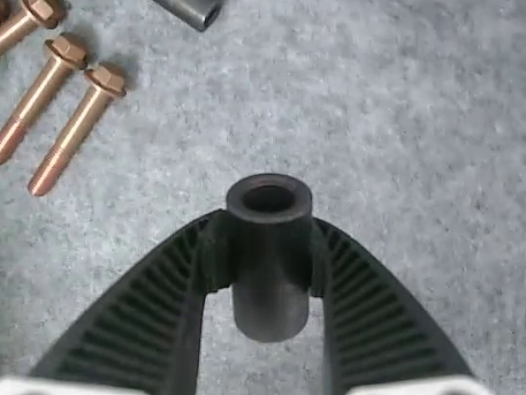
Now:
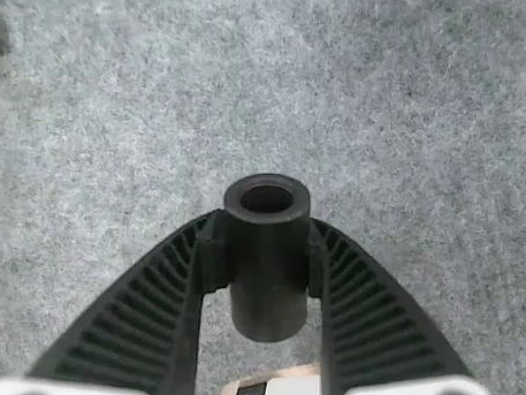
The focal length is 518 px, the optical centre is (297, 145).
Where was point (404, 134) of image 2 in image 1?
[465, 239]
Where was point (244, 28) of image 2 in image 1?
[350, 117]
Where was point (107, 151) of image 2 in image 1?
[204, 194]
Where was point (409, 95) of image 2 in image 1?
[478, 208]
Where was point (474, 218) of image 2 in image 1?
[506, 322]
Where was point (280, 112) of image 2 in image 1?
[363, 196]
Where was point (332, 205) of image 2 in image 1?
hidden
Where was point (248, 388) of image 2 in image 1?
out of view
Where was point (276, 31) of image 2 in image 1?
[377, 127]
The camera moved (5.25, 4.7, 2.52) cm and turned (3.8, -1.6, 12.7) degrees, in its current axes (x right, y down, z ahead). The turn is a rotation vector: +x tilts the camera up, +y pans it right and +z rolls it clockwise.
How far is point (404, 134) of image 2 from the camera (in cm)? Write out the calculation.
Match in image 1: (465, 239)
Lens distortion: small
Without the rotation = (465, 239) rotated by (-3.8, 1.6, -12.7) degrees = (504, 234)
Shift in x = 504 - 404 = 100 px
Pixels from centre = 504 - 297 = 207 px
Depth = (focal length * move right - pixels from centre * move ahead) / shift = (518 * 5.25 - 207 * 2.52) / 100 = (2719.5 - 521.64) / 100 = 2197.86 / 100 = 22.0 cm
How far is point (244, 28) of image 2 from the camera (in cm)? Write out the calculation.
Match in image 1: (350, 117)
Lens distortion: small
Without the rotation = (350, 117) rotated by (-3.8, 1.6, -12.7) degrees = (361, 138)
Shift in x = 361 - 244 = 117 px
Pixels from centre = 361 - 297 = 64 px
Depth = (focal length * move right - pixels from centre * move ahead) / shift = (518 * 5.25 - 64 * 2.52) / 117 = (2719.5 - 161.28) / 117 = 2558.22 / 117 = 21.9 cm
